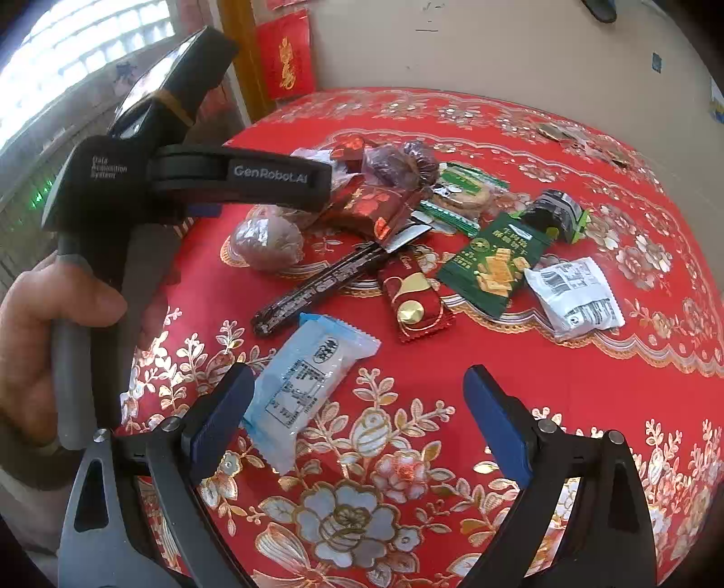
Report the depth value at the blue packet at (307,384). Measure in mm.
130mm
When you look at this photo, can you tell me which of the two, the spot at pixel (217,285) or the spot at pixel (363,323), is positioned farther away from the camera that took it?
The spot at pixel (217,285)
how far apart the spot at pixel (464,114) and the blue packet at (307,384)
Measure in mm.
473mm
